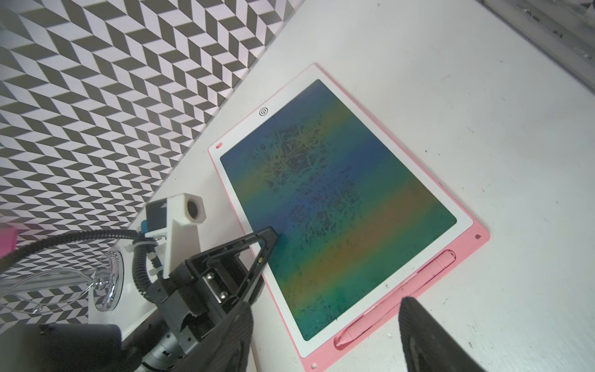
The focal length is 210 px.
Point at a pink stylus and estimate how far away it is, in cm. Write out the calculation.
Position in the image: (418, 281)
Edges: (335, 345), (453, 252)
Size in pixels = √((453 − 335)² + (345 − 252)²) = 150 px
True size ≈ 14.5 cm
Distance from the camera = focal length × true size / size in pixels = 210 × 14.5 / 150 = 20.3 cm
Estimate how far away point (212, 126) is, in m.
0.402
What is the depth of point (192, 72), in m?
0.365
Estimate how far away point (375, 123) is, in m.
0.233
